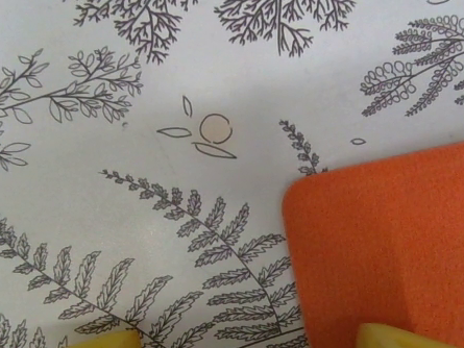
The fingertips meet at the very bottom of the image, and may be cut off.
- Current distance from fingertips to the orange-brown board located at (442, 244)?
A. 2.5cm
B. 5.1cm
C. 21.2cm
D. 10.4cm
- B. 5.1cm
